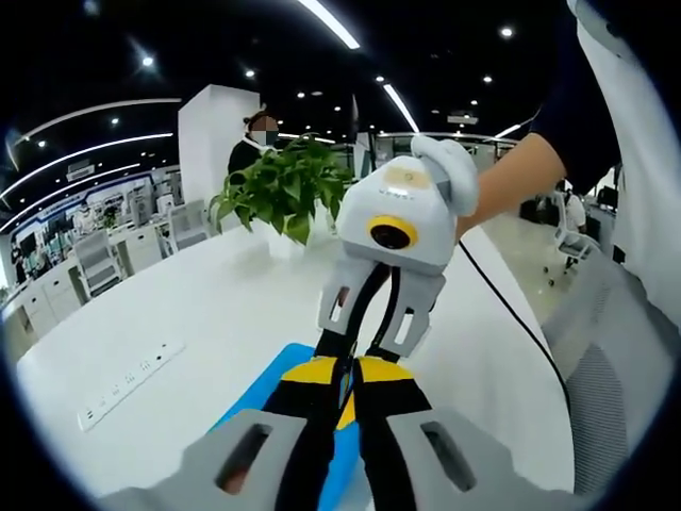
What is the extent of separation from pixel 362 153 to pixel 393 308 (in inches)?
76.32

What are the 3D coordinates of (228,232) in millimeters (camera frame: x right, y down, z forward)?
(-586, -120, 1018)

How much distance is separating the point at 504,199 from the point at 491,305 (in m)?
0.245

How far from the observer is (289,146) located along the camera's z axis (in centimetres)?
55.0

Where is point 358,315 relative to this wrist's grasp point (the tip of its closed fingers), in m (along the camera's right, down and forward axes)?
(0.006, -0.016, 0.042)

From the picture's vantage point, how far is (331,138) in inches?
196.29

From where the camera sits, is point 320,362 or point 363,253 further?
point 363,253

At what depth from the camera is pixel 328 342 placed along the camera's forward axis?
147 mm

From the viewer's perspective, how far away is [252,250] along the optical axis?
28.61 inches

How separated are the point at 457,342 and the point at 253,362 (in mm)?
293

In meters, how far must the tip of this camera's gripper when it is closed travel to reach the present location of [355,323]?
0.042

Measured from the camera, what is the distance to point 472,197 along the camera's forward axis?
11.1 cm

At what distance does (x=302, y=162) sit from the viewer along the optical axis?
534 mm

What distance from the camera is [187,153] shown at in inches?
102.13

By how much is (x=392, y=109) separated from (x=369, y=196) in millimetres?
5419

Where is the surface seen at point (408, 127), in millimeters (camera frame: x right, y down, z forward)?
(1568, -3214, 4778)

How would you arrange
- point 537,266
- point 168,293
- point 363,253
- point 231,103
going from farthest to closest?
point 231,103
point 537,266
point 168,293
point 363,253

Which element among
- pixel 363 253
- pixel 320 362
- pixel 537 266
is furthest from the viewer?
pixel 537 266

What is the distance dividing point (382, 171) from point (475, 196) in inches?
2.21

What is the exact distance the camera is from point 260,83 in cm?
273.2

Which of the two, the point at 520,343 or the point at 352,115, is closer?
the point at 520,343

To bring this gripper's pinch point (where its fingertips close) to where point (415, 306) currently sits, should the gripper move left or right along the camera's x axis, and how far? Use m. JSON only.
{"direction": "right", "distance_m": 0.045}

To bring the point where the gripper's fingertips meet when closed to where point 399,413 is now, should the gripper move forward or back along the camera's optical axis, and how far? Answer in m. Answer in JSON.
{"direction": "back", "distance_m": 0.059}

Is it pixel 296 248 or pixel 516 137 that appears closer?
pixel 296 248

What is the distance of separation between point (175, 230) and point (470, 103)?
5.751 m

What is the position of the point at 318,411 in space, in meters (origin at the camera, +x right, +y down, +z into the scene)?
(-0.009, 0.050, 0.060)

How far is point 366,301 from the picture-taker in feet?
0.537
